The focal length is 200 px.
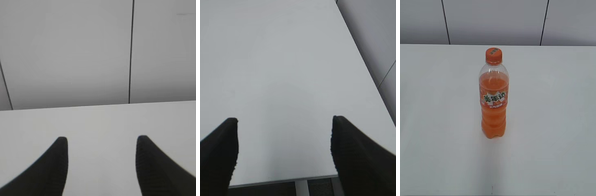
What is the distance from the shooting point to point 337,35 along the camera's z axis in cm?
57.2

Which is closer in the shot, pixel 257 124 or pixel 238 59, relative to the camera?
pixel 257 124

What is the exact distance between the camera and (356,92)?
45.5cm

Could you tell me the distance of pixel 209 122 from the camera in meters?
0.380

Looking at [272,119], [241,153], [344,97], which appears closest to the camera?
[241,153]

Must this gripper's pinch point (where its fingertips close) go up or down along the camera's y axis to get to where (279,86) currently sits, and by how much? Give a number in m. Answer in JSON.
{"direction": "up", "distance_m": 0.047}

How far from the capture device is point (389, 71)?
1.485 ft

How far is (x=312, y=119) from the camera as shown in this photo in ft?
1.325

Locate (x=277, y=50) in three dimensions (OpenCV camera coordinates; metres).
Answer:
(-0.053, -0.122, 0.514)

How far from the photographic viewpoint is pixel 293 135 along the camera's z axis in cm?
38.0

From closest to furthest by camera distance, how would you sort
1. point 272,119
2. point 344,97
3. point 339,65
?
point 272,119 < point 344,97 < point 339,65

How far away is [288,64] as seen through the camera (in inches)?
19.20

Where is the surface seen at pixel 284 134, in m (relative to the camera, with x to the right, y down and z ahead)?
(-0.025, 0.068, 0.381)

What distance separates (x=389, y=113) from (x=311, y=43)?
0.849 ft

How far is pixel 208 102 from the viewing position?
1.332 feet

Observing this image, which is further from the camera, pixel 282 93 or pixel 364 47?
pixel 364 47

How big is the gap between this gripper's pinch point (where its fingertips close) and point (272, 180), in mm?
242

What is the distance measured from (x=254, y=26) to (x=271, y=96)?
25.2 centimetres

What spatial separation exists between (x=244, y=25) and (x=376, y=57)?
0.368 metres

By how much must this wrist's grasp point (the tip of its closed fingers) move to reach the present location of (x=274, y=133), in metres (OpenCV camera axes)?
(-0.038, 0.046, 0.258)

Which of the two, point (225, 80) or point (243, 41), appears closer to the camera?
point (225, 80)

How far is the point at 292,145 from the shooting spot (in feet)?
1.211

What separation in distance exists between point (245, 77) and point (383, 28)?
0.330 m

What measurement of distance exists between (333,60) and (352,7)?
0.701ft

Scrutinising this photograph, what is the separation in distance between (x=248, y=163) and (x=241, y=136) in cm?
5.1

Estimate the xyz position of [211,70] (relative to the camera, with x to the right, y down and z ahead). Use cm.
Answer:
(-20.1, -6.5, 45.6)

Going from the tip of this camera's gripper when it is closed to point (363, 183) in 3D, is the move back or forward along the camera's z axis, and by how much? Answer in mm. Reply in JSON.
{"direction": "back", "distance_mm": 40}
